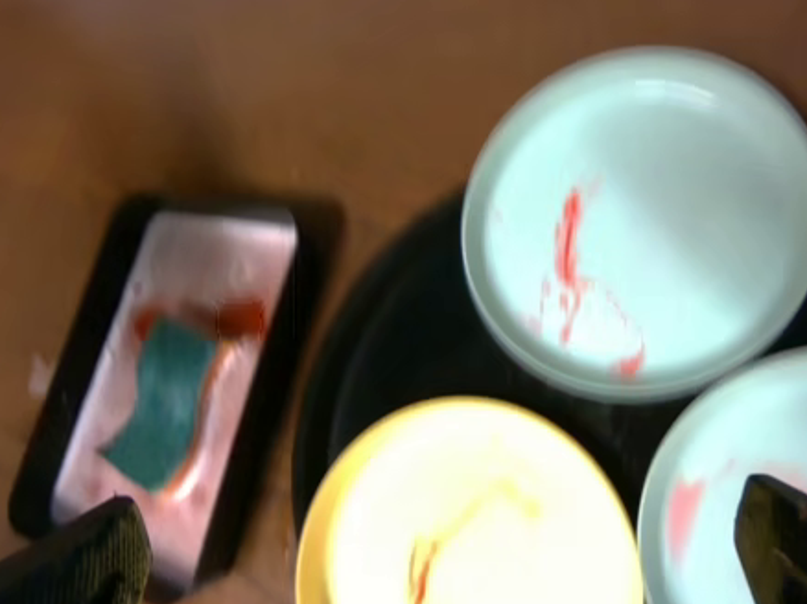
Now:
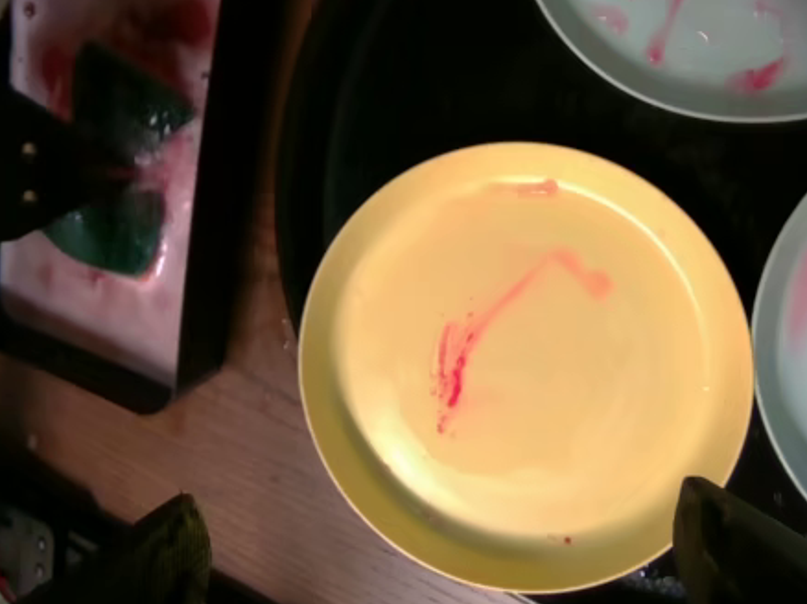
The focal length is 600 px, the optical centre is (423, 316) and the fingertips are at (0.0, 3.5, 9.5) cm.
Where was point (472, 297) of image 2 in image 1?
[438, 516]
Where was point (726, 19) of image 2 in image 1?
[604, 324]
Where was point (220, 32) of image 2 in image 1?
[268, 336]
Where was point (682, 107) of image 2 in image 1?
[582, 379]
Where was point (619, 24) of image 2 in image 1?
[537, 325]
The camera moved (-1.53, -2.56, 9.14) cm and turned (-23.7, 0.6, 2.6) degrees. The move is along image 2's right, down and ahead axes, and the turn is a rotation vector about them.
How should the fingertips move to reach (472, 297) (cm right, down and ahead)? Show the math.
In image 1: (438, 516)
Lens distortion: small
Without the rotation = (438, 516) rotated by (23.7, -0.6, -2.6) degrees = (434, 260)
Parallax in x = 434 - 472 = -38 px
Pixels from centre = 434 - 423 = 11 px
Depth = (focal length × move right - pixels from centre × move ahead) / parallax = (600 × (-1.53) - 11 × 9.14) / (-38) = (-918 - 100.54) / (-38) = -1018.54 / (-38) = 26.8 cm
Right of the camera = (x - centre x) × depth / focal length = (472 - 423) × 26.8 / 600 = 2.2 cm
Down from the camera = (y - centre y) × depth / focal length = (297 - 316) × 26.8 / 600 = -0.8 cm
From the fingertips = (right, down, depth) - fingertips = (2.2, -0.8, 26.8) - (0.0, 3.5, 9.5) = (2.2, -4.3, 17.3) cm
Between the fingers? no
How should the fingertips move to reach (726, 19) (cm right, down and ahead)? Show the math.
In image 1: (604, 324)
Lens distortion: small
Without the rotation = (604, 324) rotated by (23.7, -0.6, -2.6) degrees = (607, 53)
Parallax in x = 607 - 726 = -119 px
Pixels from centre = 607 - 423 = 184 px
Depth = (focal length × move right - pixels from centre × move ahead) / parallax = (600 × (-1.53) - 184 × 9.14) / (-119) = (-918 - 1681.76) / (-119) = -2599.76 / (-119) = 21.8 cm
Right of the camera ≈ 11.2 cm
Down from the camera ≈ -10.9 cm
From the fingertips = (right, down, depth) - fingertips = (11.2, -10.9, 21.8) - (0.0, 3.5, 9.5) = (11.2, -14.4, 12.3) cm
Between the fingers? no
